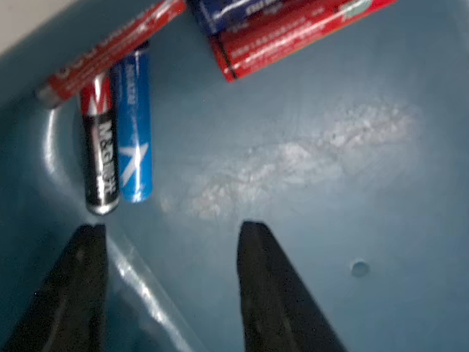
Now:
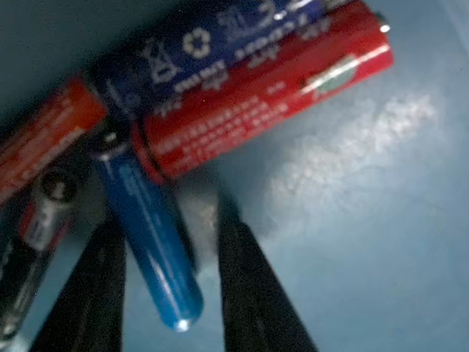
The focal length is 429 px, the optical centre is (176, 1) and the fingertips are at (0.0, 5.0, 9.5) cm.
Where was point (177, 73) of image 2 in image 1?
out of view
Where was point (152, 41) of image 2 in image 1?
out of view
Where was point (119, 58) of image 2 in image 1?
out of view
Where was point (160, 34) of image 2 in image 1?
out of view
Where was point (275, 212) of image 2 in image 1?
[302, 118]
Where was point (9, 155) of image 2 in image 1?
[107, 47]
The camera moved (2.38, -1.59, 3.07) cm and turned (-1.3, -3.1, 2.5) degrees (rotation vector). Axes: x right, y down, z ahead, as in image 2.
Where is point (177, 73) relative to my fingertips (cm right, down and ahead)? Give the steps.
Match in image 1: out of view, so can't triangulate
Depth by eye ~ 7.7 cm
Right of the camera = (x - centre x) * depth / focal length = (177 - 176) * 7.7 / 429 = 0.0 cm
Down from the camera = (y - centre y) * depth / focal length = (73 - 1) * 7.7 / 429 = 1.3 cm
From the fingertips = (right, down, depth) - fingertips = (0.0, 1.3, 7.7) - (0.0, 5.0, 9.5) = (0.0, -3.7, -1.8) cm
Between the fingers? no
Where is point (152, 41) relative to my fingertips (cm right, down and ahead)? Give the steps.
Match in image 1: out of view, so can't triangulate
Depth by eye ~ 7.8 cm
Right of the camera = (x - centre x) * depth / focal length = (152 - 176) * 7.8 / 429 = -0.4 cm
Down from the camera = (y - centre y) * depth / focal length = (41 - 1) * 7.8 / 429 = 0.7 cm
From the fingertips = (right, down, depth) - fingertips = (-0.4, 0.7, 7.8) - (0.0, 5.0, 9.5) = (-0.4, -4.3, -1.7) cm
Between the fingers? no
